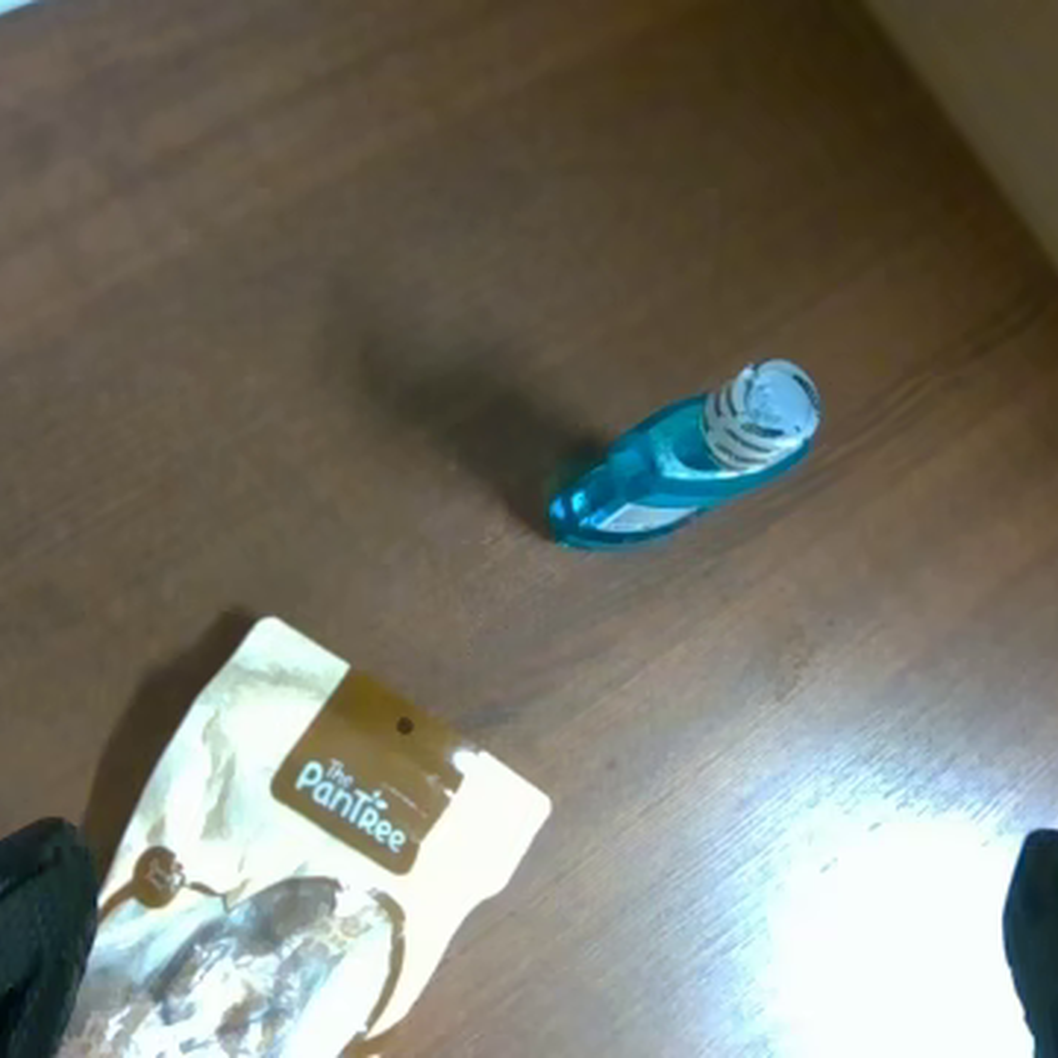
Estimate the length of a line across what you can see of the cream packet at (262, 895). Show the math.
Actual span ≈ 13.8 cm
Edge pixels: (134, 814), (417, 993)
Span in the image = √((417 − 134)² + (993 − 814)²) = 335 px
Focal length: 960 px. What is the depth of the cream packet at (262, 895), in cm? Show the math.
Distance from the camera = focal length × actual span / span in the image = 960 × 13.8 / 335 = 39.5 cm
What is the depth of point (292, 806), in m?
0.39
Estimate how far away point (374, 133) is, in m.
0.50
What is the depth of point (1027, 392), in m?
0.56
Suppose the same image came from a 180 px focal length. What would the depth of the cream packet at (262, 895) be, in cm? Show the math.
Distance from the camera = focal length × actual span / span in the image = 180 × 13.8 / 335 = 7.4 cm
